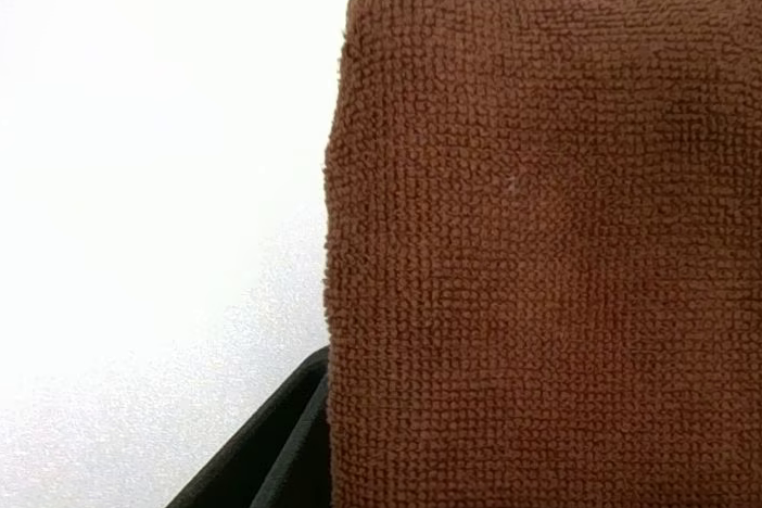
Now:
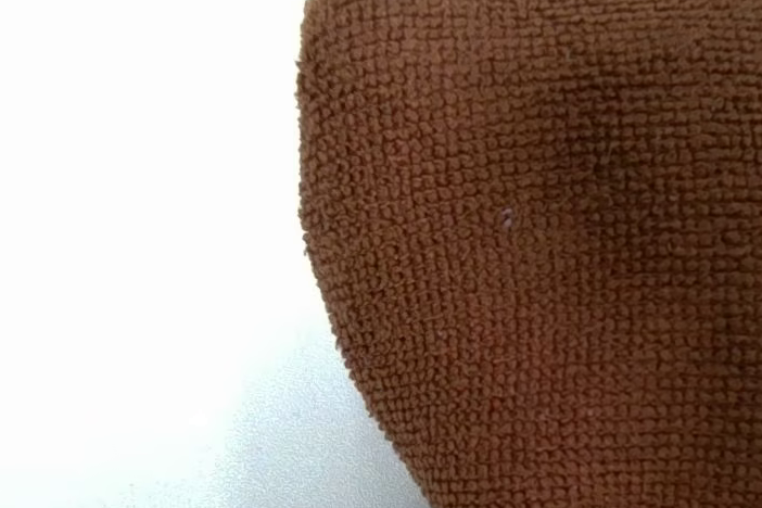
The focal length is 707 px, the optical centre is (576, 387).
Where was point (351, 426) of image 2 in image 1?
hidden
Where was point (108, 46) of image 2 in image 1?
[156, 109]
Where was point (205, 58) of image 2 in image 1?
[245, 115]
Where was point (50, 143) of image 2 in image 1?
[106, 203]
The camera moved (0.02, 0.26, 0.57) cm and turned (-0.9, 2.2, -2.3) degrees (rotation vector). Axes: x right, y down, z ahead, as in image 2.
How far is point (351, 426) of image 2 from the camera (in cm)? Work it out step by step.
Same point in image 1: hidden, so can't triangulate
Depth ≈ 13.3 cm
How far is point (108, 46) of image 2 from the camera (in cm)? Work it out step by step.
Same point in image 1: (156, 109)
Lens distortion: small
Corrected for the turn = (156, 109) rotated by (0.9, -2.2, 2.3) degrees = (128, 72)
Shift in y = 72 - 46 = 26 px
Pixels from centre = 72 - 387 = -315 px
Depth = (focal length * move down - pixels from centre * move ahead) / shift = (707 * 0.26 - (-315) * 0.57) / 26 = (183.82 - (-179.55)) / 26 = 363.37 / 26 = 14.0 cm
